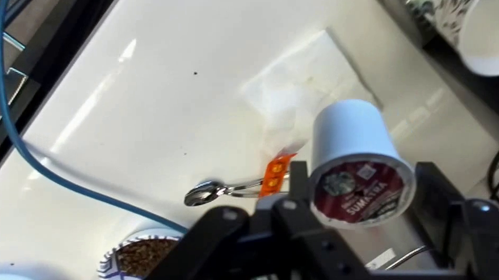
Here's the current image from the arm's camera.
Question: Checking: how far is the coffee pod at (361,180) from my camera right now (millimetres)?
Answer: Approximately 160mm

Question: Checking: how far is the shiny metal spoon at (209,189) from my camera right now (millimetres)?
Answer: Approximately 511mm

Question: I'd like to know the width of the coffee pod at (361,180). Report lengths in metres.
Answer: Approximately 0.036m

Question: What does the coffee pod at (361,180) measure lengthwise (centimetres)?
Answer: Approximately 6.0cm

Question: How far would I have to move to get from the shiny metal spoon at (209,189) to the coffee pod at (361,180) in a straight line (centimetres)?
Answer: Approximately 37.9cm

